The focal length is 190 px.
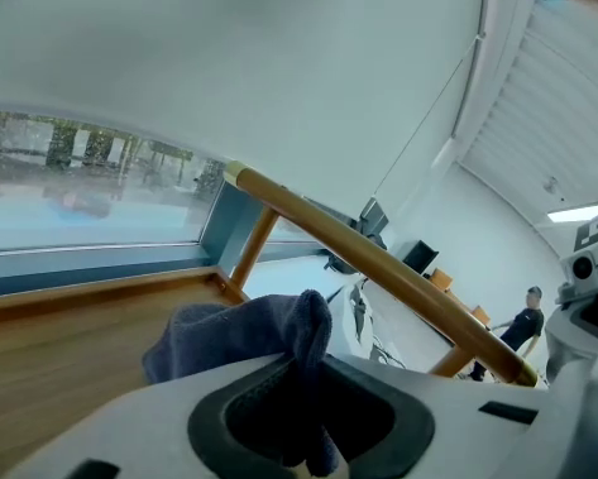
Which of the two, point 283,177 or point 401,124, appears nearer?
point 283,177

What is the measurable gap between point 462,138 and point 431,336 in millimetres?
3021

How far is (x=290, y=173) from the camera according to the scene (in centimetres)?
48.9

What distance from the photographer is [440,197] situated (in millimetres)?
2854

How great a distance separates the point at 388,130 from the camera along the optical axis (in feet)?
2.460

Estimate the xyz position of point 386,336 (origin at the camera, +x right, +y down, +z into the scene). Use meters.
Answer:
(0.675, 0.741, 1.275)

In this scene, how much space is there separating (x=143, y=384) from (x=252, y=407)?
10.2cm

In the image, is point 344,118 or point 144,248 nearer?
point 144,248

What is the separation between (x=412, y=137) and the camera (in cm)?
105.1

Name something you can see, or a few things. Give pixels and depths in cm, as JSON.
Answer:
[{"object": "cloth", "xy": [242, 334], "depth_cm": 9.9}]

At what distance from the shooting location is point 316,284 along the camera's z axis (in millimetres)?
983

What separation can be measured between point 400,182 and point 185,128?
5.412 ft

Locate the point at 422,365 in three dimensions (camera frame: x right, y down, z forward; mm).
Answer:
(1331, 1325, 1557)

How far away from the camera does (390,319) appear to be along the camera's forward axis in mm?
2052

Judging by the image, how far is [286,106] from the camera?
352 millimetres

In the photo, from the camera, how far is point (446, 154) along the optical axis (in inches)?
89.97

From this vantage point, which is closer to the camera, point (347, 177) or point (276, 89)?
point (276, 89)

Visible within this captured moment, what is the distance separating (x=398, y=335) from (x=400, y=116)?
6.787ft
